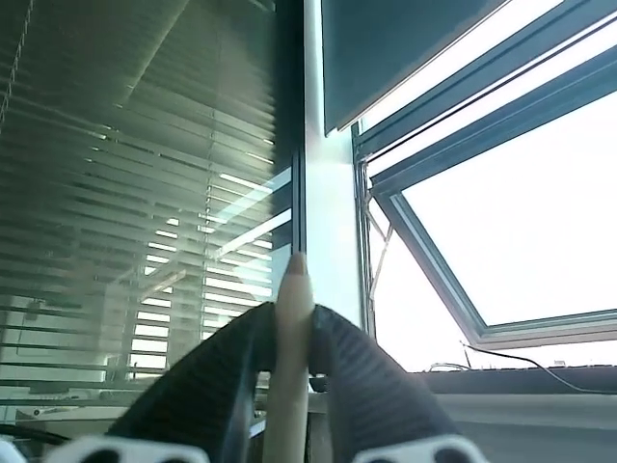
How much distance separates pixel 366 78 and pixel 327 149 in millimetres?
187

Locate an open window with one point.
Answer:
(501, 212)

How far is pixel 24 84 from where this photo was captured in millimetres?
649

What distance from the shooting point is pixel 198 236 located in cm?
78.1

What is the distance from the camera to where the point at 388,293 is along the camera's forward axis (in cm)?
99.2

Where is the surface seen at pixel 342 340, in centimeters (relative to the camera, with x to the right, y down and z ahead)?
(0.6, 2.7, 11.0)

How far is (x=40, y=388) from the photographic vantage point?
0.581 m

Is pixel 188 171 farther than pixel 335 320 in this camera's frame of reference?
Yes

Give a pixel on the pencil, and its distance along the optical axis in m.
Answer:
[291, 319], 0.124 m

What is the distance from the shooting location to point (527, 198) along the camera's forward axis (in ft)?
2.848

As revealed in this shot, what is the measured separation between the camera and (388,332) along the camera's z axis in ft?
3.147

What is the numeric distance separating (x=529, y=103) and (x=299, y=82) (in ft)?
1.636

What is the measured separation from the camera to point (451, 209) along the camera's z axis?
993 mm

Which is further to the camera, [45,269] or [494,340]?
[494,340]

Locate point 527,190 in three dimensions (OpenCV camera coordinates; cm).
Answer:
(41.1, -8.1, 86.0)

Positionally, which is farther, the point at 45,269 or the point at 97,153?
the point at 97,153

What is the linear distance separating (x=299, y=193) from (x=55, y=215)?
0.440 m

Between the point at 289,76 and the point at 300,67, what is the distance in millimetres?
35

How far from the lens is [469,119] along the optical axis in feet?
2.869
